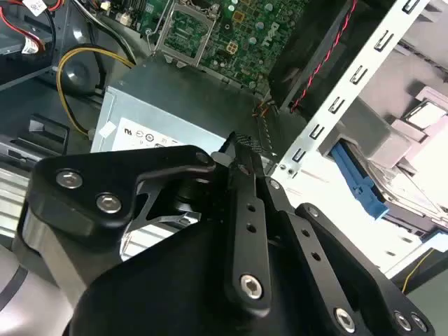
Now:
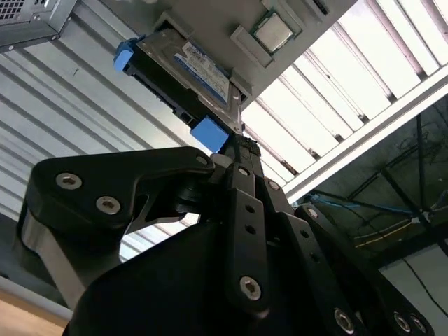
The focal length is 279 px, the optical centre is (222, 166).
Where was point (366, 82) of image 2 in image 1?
out of view
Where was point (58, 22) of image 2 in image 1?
hidden
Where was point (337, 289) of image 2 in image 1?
on the gripper
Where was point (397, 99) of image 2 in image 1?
out of view
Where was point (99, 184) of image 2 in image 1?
on the gripper
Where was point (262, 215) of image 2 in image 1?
on the gripper
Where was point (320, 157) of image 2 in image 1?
out of view
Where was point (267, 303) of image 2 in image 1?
on the gripper
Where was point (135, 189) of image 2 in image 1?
on the gripper
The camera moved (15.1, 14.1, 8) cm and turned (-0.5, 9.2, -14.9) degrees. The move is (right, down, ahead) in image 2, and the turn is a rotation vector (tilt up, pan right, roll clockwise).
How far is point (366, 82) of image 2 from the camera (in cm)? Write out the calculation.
In image 1: out of view, so can't triangulate
Depth ~ 34.5 cm
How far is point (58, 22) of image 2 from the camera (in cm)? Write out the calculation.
In image 1: hidden, so can't triangulate
Depth ~ 31.4 cm
